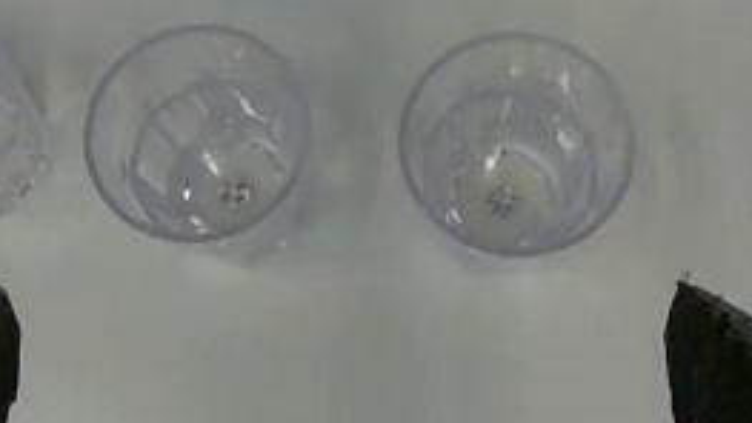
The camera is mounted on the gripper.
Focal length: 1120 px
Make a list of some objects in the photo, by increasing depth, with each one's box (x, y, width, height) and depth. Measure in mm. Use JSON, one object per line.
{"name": "clear drinking glass", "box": [397, 34, 238, 223], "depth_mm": 486}
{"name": "clear drinking glass", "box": [83, 26, 229, 231], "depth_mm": 492}

